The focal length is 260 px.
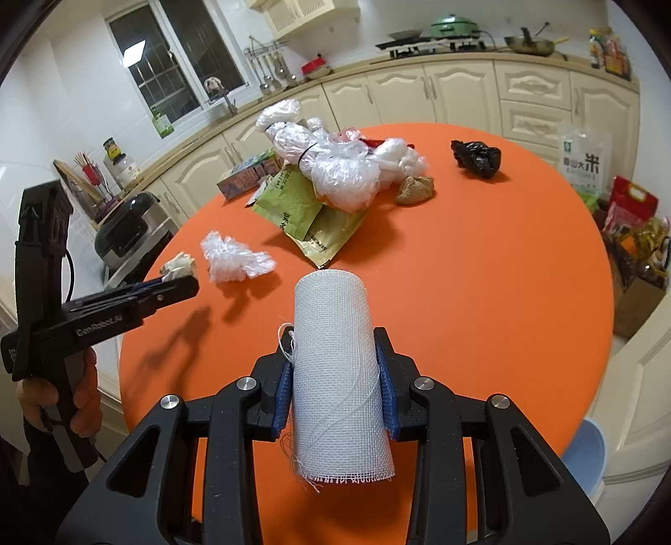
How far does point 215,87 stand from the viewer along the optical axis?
147.5 cm

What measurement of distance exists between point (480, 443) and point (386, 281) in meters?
0.124

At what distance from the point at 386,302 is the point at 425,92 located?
1.572 m

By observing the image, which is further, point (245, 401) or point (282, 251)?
point (282, 251)

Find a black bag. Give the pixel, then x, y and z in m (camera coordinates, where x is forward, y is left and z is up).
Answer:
(475, 158), at (0.211, -0.137, 0.108)

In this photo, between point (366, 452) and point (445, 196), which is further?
point (445, 196)

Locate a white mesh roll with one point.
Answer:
(337,369)

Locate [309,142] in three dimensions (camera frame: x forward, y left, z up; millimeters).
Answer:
(223, 24, 118)

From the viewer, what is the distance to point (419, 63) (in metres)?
1.076

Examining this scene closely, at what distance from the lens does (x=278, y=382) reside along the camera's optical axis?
82 millimetres

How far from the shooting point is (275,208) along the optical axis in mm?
241

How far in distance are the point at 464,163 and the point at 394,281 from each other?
0.158 m

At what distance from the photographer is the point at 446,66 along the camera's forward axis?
993 millimetres

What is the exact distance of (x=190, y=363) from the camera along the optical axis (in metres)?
0.185

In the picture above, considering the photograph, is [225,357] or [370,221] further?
[370,221]

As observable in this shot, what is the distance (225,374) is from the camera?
6.54 inches

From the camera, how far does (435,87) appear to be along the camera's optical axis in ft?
3.736

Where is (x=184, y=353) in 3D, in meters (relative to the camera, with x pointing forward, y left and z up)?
(0.195, 0.135, -0.076)

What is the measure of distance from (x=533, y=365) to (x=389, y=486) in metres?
0.093
